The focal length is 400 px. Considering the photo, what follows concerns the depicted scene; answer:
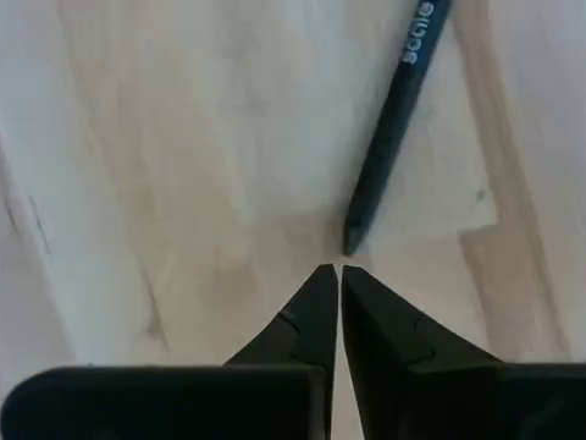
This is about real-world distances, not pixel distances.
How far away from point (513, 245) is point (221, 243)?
3.92 inches

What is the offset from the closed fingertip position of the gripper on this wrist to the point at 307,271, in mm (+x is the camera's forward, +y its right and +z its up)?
(32, -10, 0)

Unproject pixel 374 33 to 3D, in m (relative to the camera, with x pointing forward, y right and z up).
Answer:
(0.126, 0.026, 0.060)

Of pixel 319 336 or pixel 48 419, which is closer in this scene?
pixel 48 419

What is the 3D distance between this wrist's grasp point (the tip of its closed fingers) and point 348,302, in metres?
0.018

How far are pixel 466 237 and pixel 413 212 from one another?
1.9 cm

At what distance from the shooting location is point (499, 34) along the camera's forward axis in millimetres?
118

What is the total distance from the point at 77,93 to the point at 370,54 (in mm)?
108

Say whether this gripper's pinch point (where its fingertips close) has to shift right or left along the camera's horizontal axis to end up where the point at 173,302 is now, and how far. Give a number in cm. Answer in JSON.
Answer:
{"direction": "left", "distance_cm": 6.0}

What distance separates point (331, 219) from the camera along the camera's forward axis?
0.137 meters

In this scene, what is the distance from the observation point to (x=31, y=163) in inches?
6.25

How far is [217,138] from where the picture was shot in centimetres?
14.1

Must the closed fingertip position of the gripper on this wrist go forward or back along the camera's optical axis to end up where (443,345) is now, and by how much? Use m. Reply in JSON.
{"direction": "back", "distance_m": 0.046}

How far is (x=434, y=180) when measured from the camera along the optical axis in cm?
12.8

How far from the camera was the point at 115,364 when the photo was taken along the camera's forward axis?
0.163m

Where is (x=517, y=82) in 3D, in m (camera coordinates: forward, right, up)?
(0.119, 0.069, 0.042)

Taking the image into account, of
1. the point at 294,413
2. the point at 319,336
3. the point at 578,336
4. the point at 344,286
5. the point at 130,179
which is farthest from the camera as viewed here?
the point at 130,179

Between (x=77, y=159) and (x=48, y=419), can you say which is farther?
(x=77, y=159)

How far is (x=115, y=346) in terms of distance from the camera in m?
0.162

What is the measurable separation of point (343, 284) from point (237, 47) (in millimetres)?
91

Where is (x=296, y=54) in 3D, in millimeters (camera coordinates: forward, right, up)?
(132, 1, 55)

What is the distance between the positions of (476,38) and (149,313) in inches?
5.92

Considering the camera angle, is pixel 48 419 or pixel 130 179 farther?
pixel 130 179

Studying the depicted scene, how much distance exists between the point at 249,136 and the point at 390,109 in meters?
0.048

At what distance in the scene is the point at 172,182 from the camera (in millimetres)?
147

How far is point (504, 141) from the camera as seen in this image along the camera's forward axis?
0.399 ft

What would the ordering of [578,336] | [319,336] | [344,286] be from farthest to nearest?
[578,336], [344,286], [319,336]
